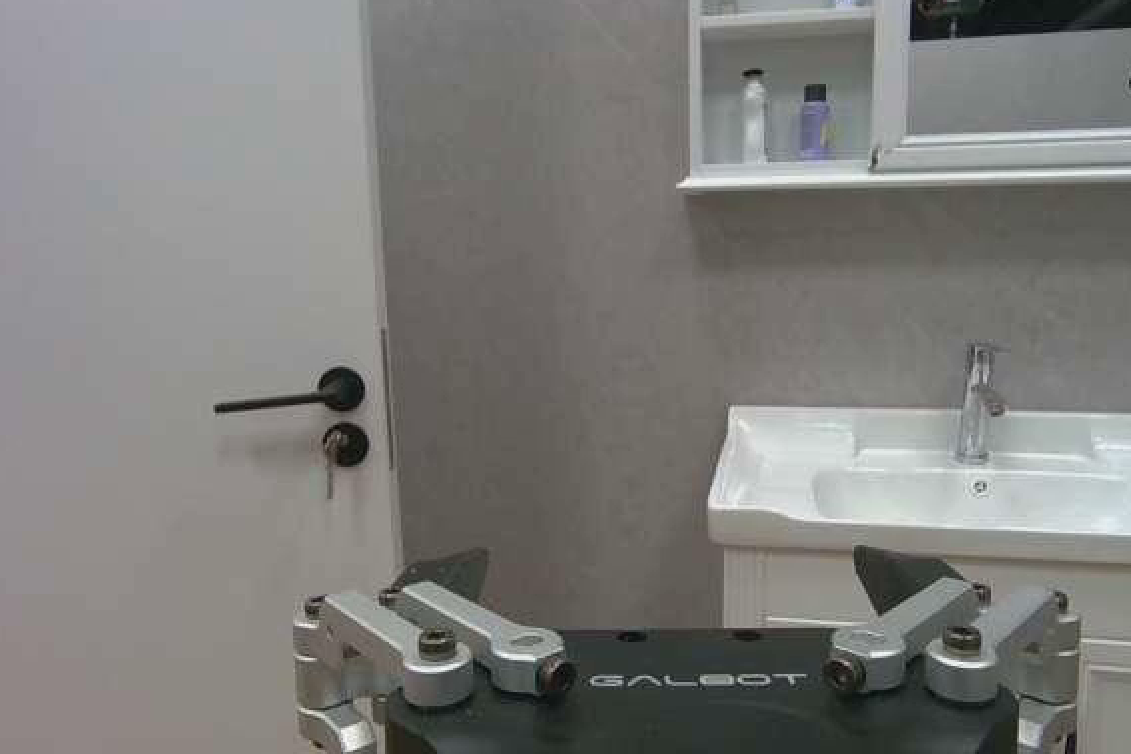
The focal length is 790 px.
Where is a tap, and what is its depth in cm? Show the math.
Location: (984, 401)
Endpoints: (977, 463), (991, 346)
Size in pixels = √((991 − 977)² + (463 − 346)²) = 118 px
True size ≈ 19.0 cm
Depth = focal length × true size ÷ size in pixels = 790 × 19.0 ÷ 118 = 127.2 cm
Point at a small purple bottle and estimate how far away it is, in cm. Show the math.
Location: (816, 112)
Endpoints: (816, 84), (816, 158)
Size in pixels = 158 − 84 = 74 px
True size ≈ 11.6 cm
Depth = focal length × true size ÷ size in pixels = 790 × 11.6 ÷ 74 = 123.8 cm
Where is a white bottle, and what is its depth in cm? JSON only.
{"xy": [754, 92], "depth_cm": 123.2}
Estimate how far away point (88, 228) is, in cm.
87.3
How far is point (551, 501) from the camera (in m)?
1.48
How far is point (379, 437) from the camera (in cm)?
90.7
